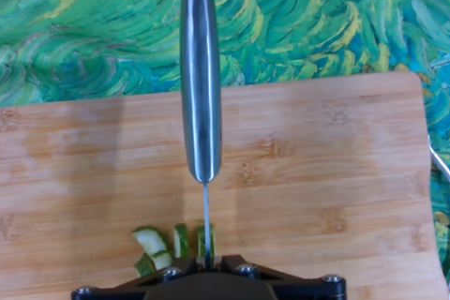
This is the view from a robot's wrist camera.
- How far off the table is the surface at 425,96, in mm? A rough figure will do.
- ~0 millimeters
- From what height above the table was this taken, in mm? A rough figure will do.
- ~338 millimeters
